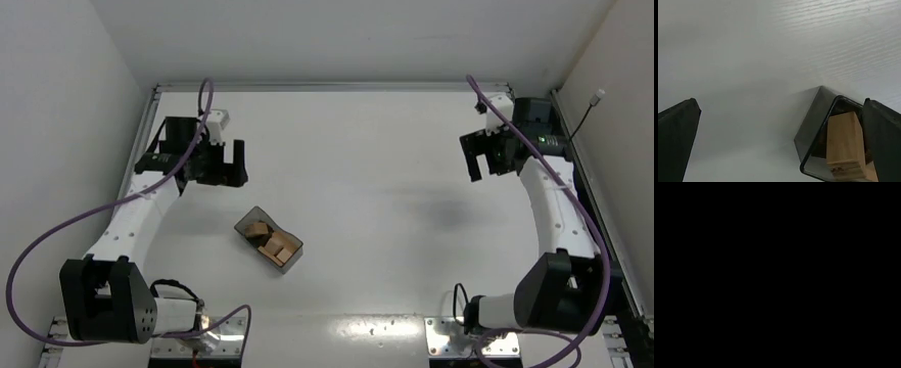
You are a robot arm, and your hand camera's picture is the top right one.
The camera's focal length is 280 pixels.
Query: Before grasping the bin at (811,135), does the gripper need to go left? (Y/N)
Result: N
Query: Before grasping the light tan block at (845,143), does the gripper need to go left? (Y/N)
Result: N
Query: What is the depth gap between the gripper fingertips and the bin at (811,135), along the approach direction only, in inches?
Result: about 1.6 in
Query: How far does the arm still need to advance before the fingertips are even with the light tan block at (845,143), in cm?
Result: about 3.2 cm
